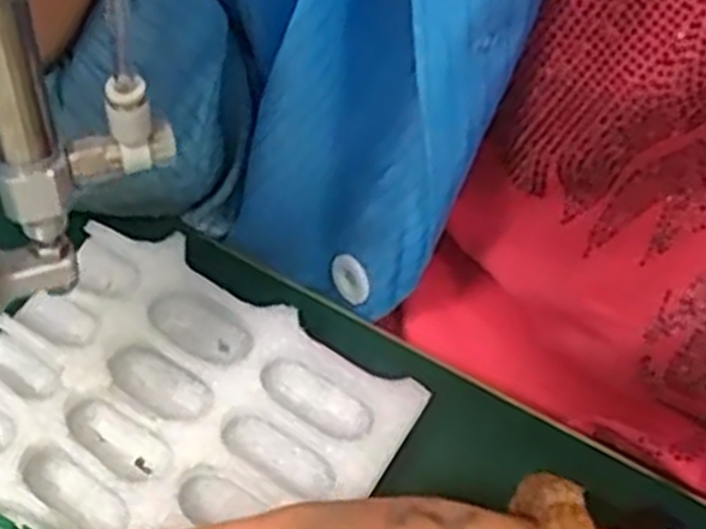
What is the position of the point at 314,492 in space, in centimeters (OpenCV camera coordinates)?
(-1.2, 7.1, 30.0)

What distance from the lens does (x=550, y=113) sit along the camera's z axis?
0.960ft

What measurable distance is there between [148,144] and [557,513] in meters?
0.134

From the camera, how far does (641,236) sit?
12.37 inches

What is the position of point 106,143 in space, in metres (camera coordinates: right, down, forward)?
(-0.051, -0.025, 0.195)

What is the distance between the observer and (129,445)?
0.308 meters

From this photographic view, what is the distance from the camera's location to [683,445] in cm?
32.0

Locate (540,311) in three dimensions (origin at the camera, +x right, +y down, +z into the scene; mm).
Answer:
(63, 17, 344)

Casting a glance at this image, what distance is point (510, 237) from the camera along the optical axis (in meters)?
0.351

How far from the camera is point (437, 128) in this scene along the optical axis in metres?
0.273

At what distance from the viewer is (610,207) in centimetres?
31.8

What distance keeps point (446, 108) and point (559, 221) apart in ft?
0.276

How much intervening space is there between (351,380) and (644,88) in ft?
0.384

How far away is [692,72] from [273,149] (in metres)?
0.120

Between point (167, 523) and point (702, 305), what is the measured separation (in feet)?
0.545

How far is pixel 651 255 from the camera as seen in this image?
1.030 ft

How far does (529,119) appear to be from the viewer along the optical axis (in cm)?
30.1
